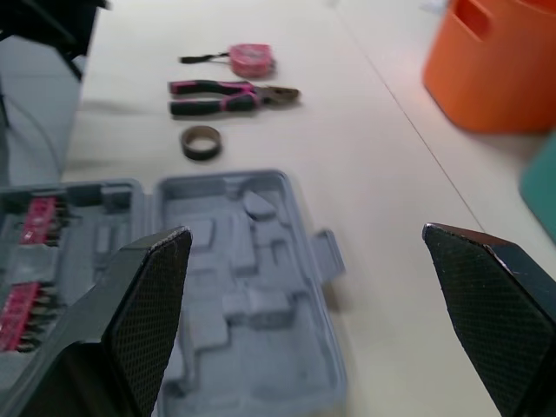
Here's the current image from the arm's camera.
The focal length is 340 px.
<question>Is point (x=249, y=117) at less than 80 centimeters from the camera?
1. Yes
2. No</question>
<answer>1</answer>
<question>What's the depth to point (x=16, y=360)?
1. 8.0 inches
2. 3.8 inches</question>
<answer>1</answer>
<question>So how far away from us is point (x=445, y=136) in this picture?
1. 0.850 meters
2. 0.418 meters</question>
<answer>2</answer>
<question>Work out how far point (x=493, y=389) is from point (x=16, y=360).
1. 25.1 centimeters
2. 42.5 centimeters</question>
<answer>1</answer>
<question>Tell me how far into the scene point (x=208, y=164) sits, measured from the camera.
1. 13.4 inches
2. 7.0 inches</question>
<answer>1</answer>
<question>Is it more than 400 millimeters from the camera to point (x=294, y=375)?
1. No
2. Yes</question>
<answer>1</answer>
